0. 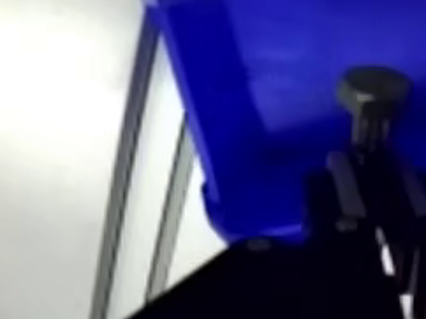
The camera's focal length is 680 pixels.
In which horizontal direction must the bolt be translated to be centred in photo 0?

left

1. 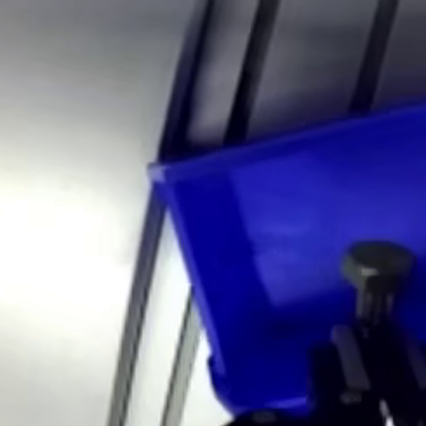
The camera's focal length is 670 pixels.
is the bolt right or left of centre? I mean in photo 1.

right

